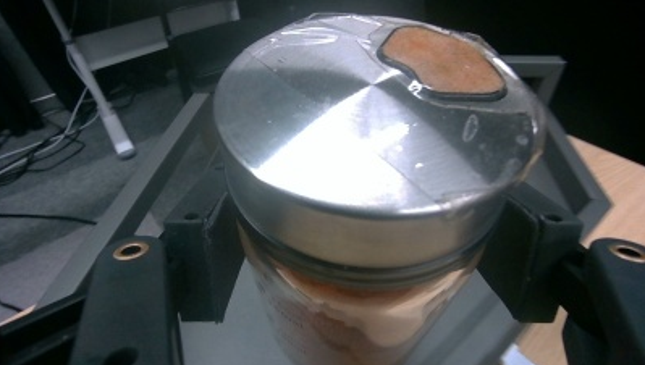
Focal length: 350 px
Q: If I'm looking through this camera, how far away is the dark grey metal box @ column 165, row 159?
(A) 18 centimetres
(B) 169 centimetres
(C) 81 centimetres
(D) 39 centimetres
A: A
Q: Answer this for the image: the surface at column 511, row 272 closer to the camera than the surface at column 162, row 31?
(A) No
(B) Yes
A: B
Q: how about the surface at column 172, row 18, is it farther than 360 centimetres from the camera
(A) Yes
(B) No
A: B
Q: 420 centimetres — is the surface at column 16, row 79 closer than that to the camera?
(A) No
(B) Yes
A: B
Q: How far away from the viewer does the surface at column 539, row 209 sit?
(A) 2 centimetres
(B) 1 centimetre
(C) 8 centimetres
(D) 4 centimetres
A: C
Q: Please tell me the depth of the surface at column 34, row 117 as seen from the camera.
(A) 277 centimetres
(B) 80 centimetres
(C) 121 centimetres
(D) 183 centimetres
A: D
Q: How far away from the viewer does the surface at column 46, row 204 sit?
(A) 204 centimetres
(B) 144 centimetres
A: B
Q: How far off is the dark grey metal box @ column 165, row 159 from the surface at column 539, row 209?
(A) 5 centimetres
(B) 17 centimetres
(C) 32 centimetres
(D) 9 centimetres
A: B
